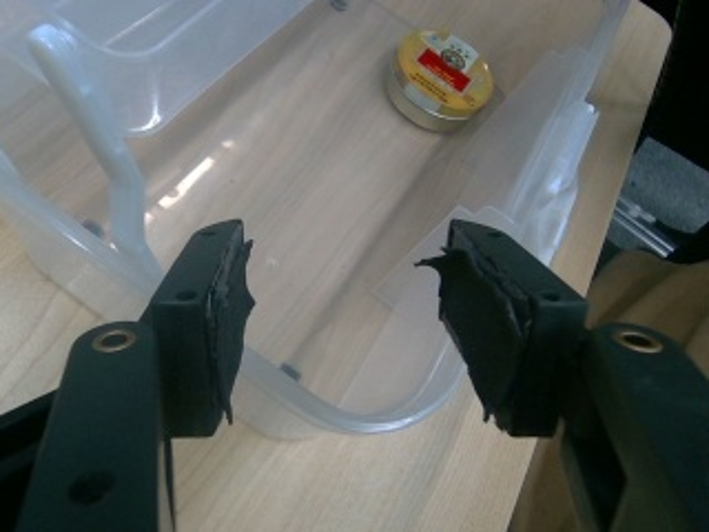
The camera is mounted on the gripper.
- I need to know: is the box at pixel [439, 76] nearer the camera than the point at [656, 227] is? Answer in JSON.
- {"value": true}
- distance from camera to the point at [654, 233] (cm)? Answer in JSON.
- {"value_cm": 140.1}
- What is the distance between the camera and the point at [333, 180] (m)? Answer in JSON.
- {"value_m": 0.288}
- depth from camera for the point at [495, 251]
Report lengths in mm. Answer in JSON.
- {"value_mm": 99}
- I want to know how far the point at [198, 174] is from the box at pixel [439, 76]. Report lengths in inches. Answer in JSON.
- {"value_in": 6.6}
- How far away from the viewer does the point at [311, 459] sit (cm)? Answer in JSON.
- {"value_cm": 22.0}
